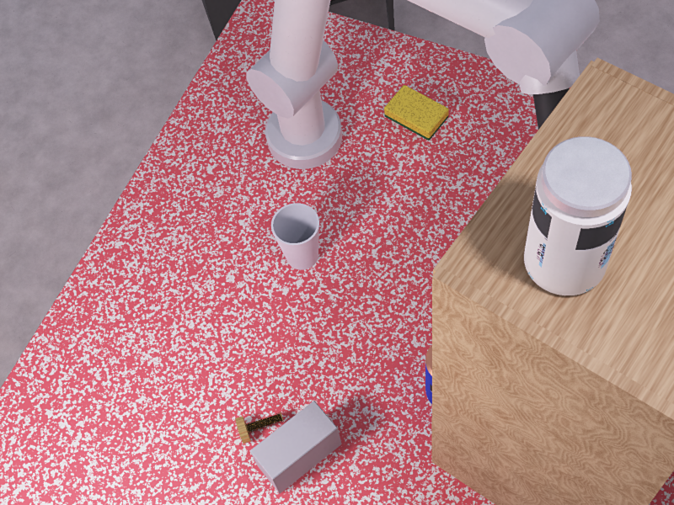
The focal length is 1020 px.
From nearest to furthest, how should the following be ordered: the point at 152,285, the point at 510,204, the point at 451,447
the point at 510,204
the point at 451,447
the point at 152,285

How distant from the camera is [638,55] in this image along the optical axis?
2774mm

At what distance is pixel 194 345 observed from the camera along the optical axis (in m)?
1.56

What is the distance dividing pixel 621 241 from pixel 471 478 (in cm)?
55.3

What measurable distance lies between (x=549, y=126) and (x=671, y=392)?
0.947 feet

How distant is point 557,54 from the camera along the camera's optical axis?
120.6cm

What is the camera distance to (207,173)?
1708 millimetres

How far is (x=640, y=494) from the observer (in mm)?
1033

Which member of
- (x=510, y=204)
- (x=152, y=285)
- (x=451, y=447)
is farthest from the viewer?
(x=152, y=285)

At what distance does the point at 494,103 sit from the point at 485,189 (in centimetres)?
17.4

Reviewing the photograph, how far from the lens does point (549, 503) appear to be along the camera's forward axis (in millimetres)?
1250

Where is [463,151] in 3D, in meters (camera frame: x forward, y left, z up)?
(1.688, -0.210, 0.168)

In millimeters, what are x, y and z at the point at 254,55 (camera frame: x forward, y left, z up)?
(1820, 147, 352)

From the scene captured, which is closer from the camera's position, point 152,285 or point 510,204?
point 510,204

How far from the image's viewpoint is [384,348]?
60.34 inches

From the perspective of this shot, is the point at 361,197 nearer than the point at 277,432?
No

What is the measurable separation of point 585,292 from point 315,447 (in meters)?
0.60

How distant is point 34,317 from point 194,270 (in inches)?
42.07

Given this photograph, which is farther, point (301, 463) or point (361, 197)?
point (361, 197)

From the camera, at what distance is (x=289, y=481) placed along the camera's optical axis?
56.27 inches

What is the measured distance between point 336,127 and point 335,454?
54.7 centimetres

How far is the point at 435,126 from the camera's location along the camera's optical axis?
5.556ft

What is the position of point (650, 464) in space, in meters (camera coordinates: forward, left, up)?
(0.956, -0.294, -0.199)
